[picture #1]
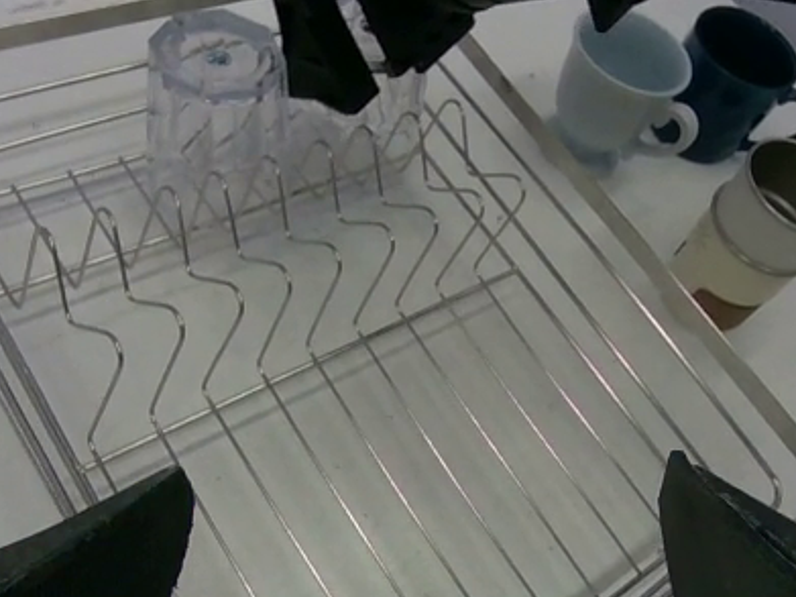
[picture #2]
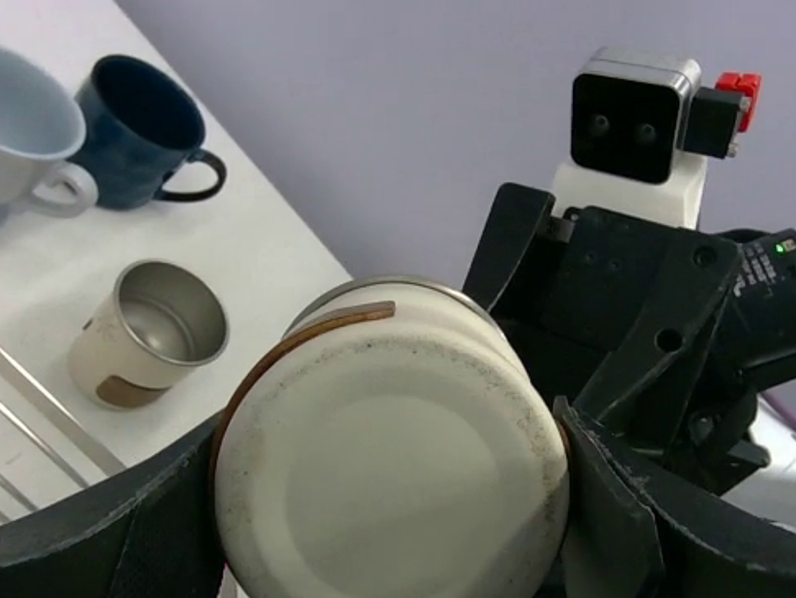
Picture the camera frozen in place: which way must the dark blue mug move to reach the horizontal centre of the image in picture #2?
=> Right
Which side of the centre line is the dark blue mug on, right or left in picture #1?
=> Right
